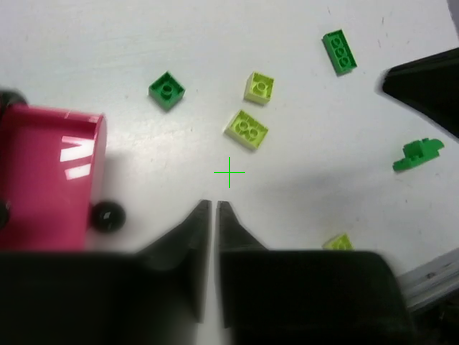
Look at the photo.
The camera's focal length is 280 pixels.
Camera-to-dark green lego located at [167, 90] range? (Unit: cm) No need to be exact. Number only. 35
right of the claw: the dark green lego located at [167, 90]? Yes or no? No.
